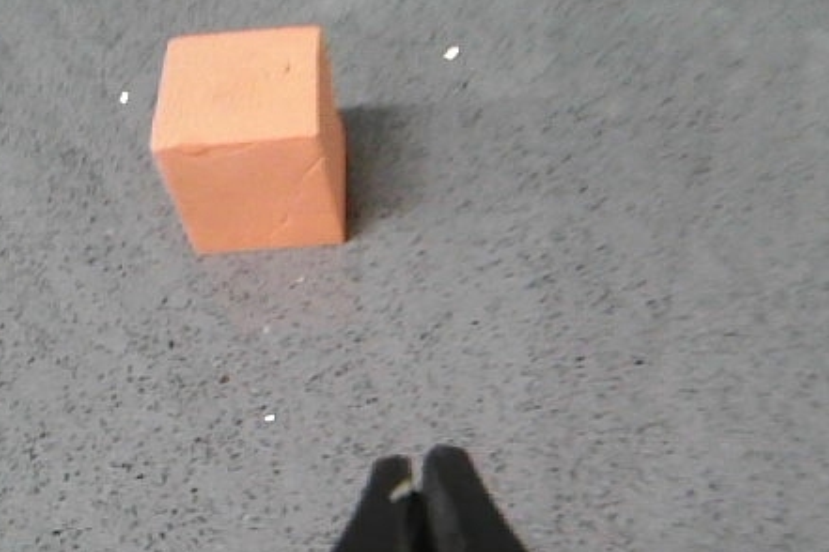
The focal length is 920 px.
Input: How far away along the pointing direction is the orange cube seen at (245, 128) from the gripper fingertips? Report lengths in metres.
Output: 0.223 metres
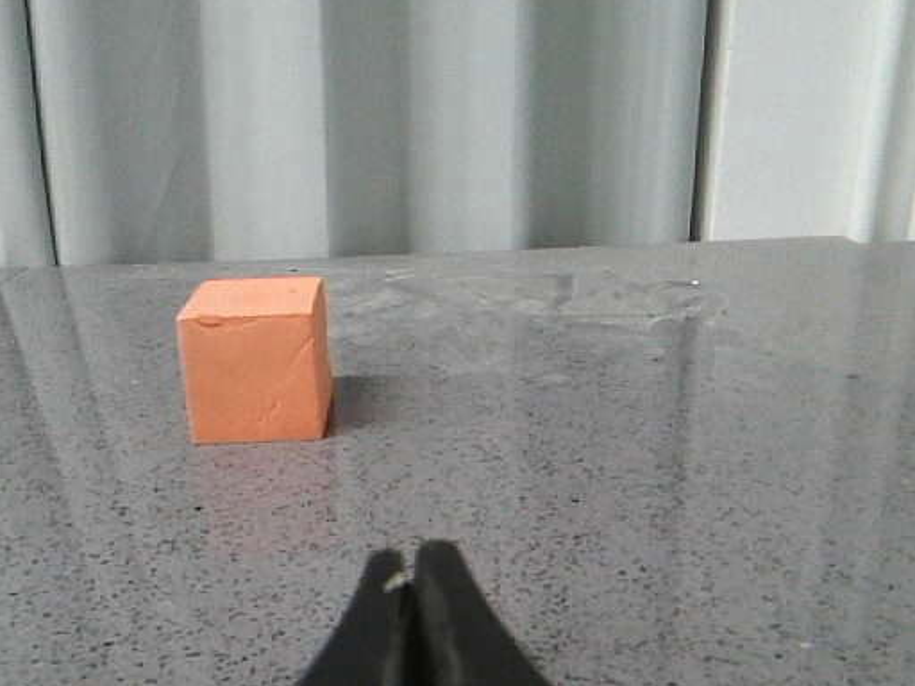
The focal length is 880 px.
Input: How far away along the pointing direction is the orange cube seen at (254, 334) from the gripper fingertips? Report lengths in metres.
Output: 0.271 metres
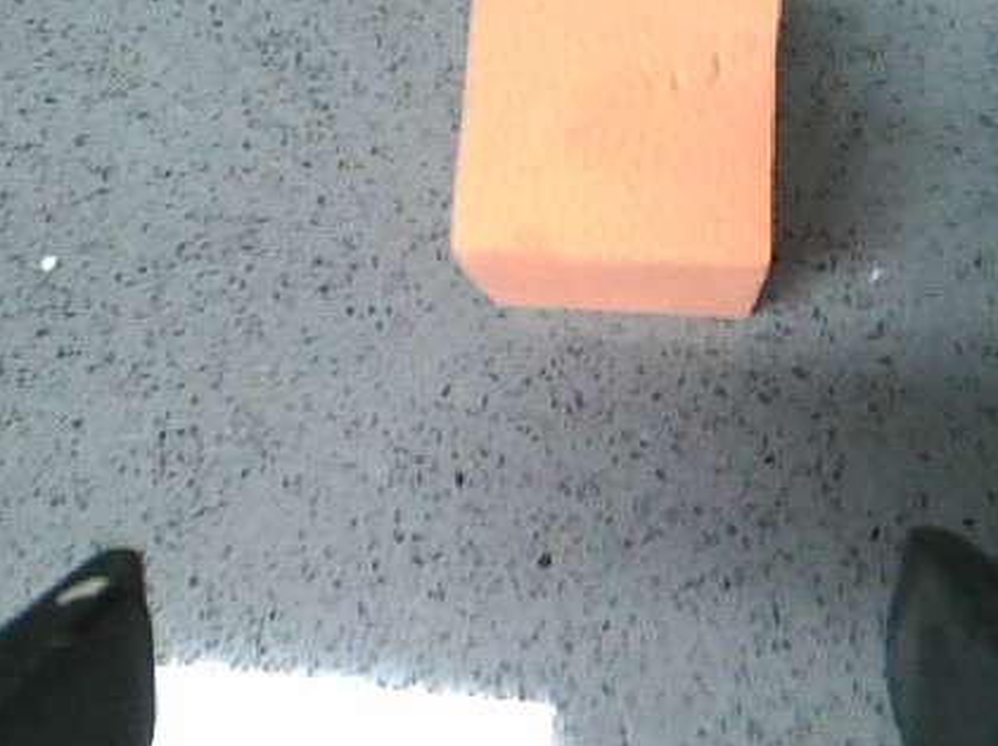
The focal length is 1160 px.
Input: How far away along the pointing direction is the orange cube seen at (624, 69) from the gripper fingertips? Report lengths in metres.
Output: 0.125 metres
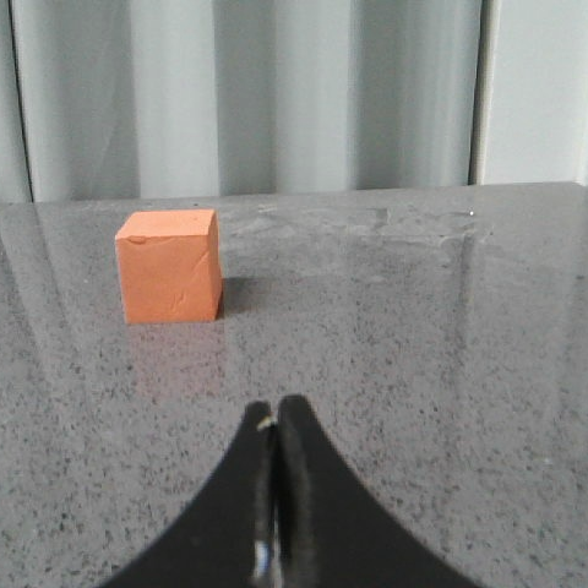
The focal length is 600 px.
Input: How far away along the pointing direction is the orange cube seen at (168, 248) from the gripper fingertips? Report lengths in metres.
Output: 0.270 metres
